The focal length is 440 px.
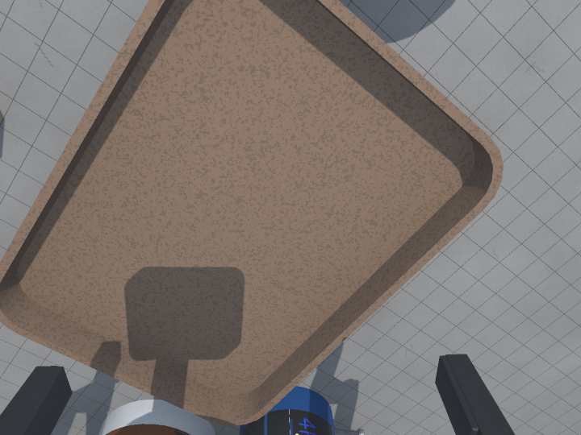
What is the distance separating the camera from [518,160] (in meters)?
0.18

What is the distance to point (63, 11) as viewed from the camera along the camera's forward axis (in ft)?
0.49

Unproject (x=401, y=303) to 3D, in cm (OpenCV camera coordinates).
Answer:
(5.3, 4.1, 21.1)

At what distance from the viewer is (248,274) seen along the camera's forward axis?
19.6cm

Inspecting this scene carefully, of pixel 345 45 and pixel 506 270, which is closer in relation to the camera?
pixel 345 45

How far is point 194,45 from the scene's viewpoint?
15.2cm

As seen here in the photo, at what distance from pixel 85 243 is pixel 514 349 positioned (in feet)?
0.70

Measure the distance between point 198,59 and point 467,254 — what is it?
5.57 inches

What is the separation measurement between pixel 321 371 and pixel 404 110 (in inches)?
5.51

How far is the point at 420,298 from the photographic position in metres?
0.21

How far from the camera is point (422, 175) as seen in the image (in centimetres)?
17.7

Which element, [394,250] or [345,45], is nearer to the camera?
[345,45]

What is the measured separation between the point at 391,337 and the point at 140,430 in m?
0.13

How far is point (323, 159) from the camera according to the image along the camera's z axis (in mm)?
173

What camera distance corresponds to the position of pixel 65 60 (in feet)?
0.51

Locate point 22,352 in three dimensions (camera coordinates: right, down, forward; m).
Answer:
(-0.132, 0.067, 0.217)

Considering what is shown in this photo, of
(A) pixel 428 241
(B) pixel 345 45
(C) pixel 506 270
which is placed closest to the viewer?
(B) pixel 345 45
